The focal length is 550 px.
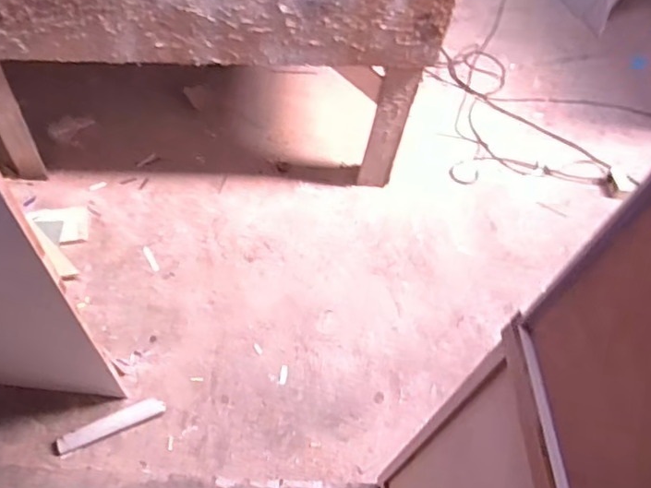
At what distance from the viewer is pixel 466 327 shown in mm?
1883

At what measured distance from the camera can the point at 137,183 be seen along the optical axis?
207.6 centimetres

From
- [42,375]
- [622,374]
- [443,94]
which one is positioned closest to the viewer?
[622,374]

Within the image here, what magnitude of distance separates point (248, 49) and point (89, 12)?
1.533ft

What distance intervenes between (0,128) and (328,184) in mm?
1232

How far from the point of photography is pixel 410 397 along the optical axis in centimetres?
167.2

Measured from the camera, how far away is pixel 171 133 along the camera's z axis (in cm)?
219.7

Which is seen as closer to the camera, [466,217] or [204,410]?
[204,410]

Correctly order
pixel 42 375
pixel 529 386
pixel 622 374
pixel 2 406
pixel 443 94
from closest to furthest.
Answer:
pixel 622 374
pixel 529 386
pixel 2 406
pixel 42 375
pixel 443 94

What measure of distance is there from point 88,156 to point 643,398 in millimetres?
2090

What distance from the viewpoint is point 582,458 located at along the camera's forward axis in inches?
24.34

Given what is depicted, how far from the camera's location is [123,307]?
1739 millimetres

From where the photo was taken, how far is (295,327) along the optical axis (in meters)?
1.798

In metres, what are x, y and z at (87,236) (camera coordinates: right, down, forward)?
(-0.862, -0.026, 1.880)

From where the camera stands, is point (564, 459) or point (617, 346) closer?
point (617, 346)

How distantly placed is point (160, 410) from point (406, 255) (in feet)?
3.271

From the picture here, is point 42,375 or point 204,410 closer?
point 204,410

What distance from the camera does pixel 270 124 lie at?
2350 millimetres

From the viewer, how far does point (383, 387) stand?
169.7 cm

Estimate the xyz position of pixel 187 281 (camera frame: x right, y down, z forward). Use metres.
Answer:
(-0.475, 0.130, 1.827)

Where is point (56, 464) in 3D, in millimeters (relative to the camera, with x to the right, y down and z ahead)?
(-737, 607, 1402)

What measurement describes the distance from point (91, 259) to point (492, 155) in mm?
1603

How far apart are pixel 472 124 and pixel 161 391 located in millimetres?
1698
